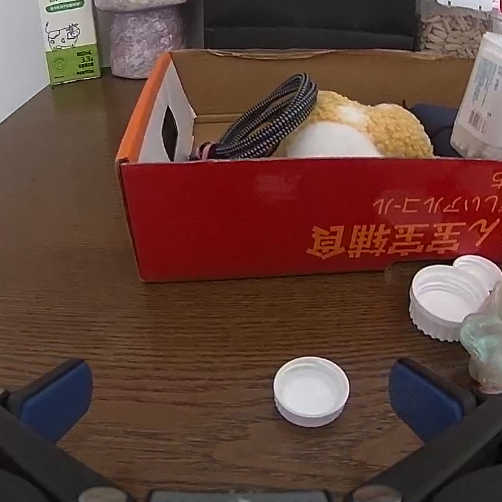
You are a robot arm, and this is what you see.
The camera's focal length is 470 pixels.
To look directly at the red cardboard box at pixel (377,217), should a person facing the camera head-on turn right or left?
left
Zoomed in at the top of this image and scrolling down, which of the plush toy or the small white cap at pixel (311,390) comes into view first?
the plush toy
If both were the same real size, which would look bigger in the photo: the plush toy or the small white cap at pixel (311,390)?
the small white cap
